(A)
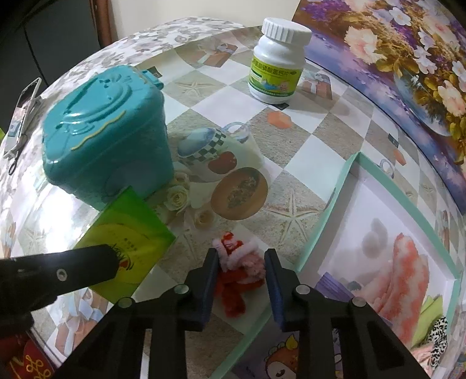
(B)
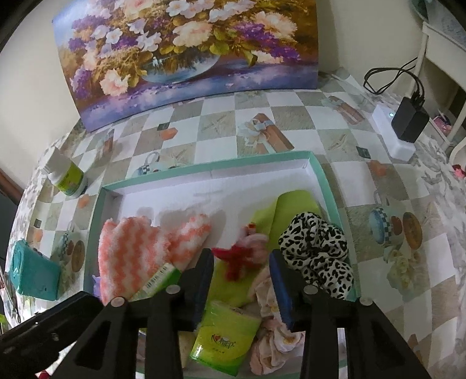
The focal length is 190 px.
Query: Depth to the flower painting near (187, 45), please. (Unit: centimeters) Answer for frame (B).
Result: 28.0
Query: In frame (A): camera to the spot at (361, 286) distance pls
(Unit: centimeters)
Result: 12.2
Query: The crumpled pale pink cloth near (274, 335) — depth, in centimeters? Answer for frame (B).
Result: 10.8
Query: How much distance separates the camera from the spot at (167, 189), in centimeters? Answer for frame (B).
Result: 23.8
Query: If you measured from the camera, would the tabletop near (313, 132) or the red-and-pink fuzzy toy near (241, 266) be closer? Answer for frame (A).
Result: red-and-pink fuzzy toy
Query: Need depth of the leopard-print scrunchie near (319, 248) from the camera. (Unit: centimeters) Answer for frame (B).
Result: 14.9
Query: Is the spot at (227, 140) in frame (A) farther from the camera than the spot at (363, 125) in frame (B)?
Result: no
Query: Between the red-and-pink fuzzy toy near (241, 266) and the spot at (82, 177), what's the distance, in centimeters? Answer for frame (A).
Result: 10.4
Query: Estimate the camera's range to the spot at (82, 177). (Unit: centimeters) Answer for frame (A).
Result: 7.3
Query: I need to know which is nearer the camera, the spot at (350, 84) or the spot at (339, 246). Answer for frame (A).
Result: spot at (339, 246)
